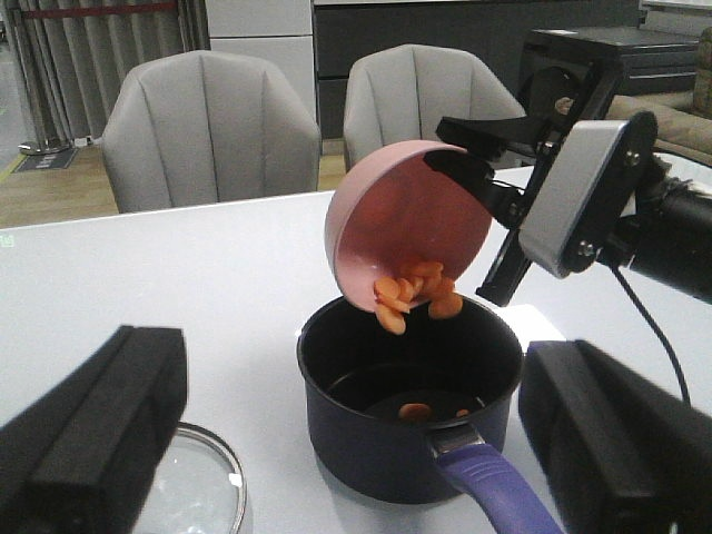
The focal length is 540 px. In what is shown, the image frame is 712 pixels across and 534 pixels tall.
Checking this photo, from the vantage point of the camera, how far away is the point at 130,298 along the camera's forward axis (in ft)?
2.121

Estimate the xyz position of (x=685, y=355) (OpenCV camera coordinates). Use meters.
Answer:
(0.318, 0.109, 0.532)

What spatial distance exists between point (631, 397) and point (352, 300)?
308 millimetres

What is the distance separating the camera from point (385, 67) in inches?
54.50

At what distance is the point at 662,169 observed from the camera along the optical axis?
28.2 cm

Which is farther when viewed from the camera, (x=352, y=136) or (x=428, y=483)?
(x=352, y=136)

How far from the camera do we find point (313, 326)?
44.7 centimetres

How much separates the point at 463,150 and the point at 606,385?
0.928 ft

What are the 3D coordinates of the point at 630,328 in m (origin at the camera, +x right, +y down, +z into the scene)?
(0.284, 0.090, 0.572)

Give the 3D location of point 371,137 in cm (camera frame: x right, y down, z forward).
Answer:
(3.4, -25.8, 133.8)

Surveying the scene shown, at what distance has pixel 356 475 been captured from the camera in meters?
0.390

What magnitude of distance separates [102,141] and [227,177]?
0.968 feet

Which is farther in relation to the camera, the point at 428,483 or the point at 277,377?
the point at 277,377

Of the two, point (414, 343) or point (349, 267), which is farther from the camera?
point (414, 343)

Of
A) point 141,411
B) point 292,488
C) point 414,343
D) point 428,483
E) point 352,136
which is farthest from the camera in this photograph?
point 352,136

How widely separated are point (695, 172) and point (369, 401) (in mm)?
828

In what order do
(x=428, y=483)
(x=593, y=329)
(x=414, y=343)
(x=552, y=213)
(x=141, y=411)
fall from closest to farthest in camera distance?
(x=141, y=411)
(x=552, y=213)
(x=428, y=483)
(x=414, y=343)
(x=593, y=329)

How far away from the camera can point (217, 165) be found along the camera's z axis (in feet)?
4.491

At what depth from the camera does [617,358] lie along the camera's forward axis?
0.523 meters

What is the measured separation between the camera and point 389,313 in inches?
15.46

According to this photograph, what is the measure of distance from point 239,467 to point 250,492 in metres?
0.020

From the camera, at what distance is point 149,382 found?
9.3 cm

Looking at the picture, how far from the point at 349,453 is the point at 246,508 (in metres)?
0.089
